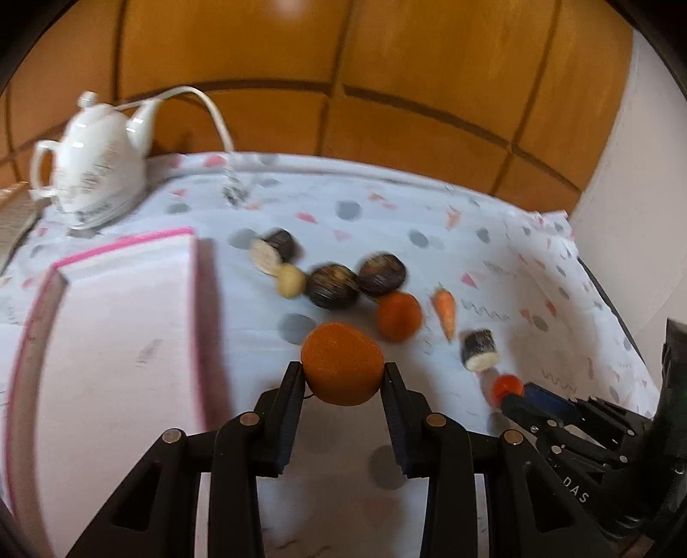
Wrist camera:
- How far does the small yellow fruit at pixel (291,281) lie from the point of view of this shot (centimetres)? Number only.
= 20.8
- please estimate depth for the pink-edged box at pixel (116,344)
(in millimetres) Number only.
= 151
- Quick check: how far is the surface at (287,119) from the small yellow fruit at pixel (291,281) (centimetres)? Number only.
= 30.6
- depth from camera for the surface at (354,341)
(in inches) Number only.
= 4.9
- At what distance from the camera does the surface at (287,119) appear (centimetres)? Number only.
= 34.3
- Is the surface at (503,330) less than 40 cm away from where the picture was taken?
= yes
